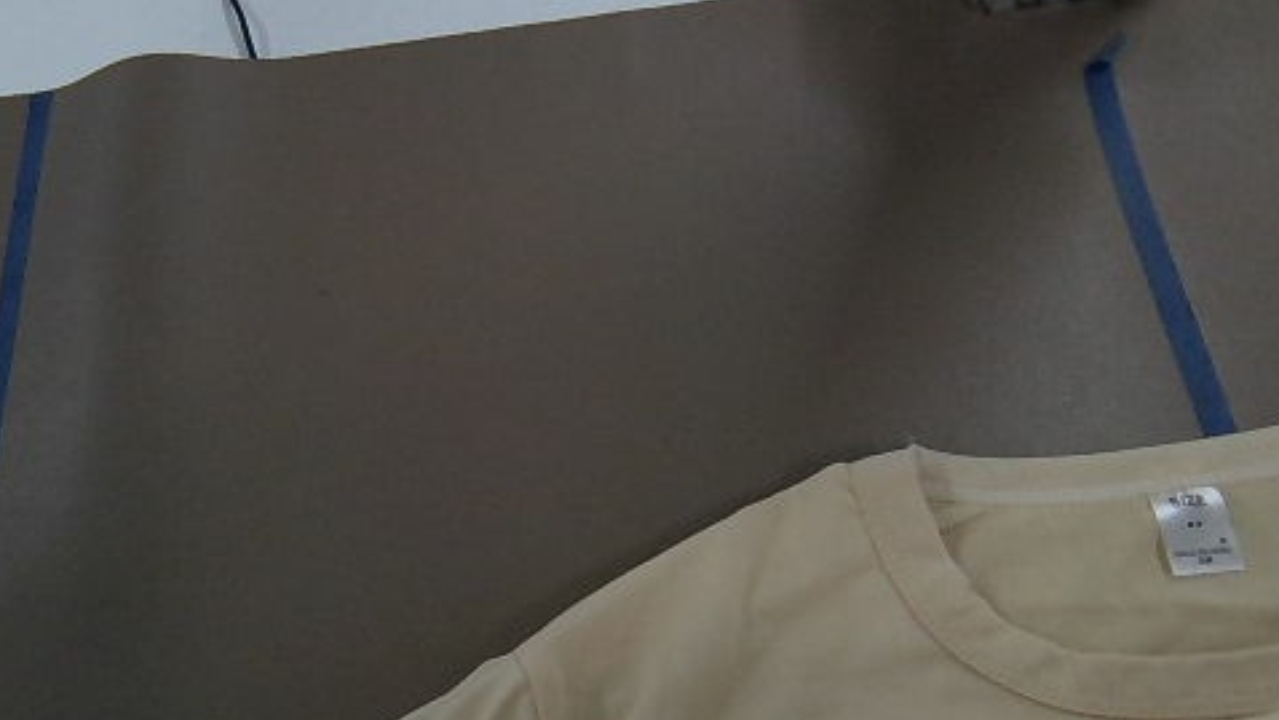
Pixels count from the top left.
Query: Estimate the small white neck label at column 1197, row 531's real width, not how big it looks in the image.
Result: It measures about 2.1 cm.
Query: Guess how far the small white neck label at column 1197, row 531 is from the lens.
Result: Estimated at 35.7 cm.
